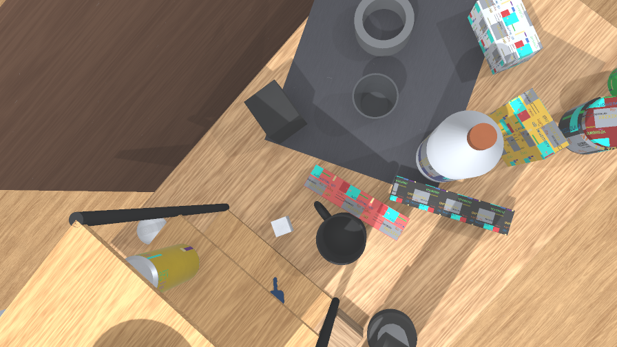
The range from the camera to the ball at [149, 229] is 0.83 metres.
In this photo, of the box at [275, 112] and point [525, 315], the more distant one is point [525, 315].
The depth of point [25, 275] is 1.93 metres.
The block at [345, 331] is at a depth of 0.78 metres.
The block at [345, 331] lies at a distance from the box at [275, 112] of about 0.39 metres.
